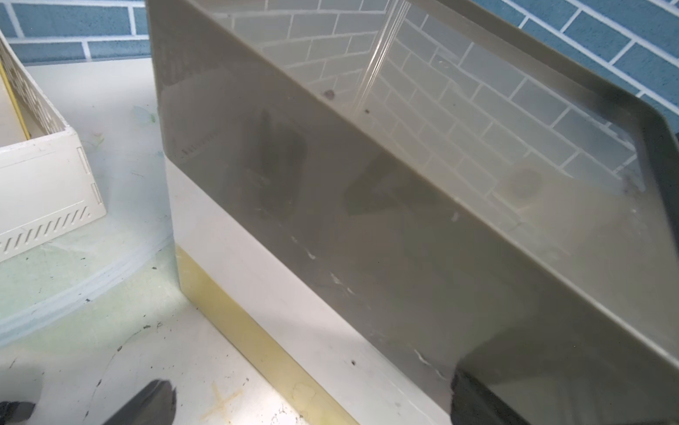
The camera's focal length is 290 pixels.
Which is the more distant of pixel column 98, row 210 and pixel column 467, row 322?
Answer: pixel column 98, row 210
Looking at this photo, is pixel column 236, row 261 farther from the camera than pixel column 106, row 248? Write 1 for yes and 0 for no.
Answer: 0
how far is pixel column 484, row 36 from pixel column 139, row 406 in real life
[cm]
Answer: 25.7
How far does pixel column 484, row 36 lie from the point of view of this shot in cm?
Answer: 20.9
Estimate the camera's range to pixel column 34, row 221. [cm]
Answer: 19.9
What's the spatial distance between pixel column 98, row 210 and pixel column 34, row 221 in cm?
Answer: 4.4
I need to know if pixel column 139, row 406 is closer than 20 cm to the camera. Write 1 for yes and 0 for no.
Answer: 1
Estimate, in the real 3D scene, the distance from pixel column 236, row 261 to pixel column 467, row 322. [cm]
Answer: 10.9
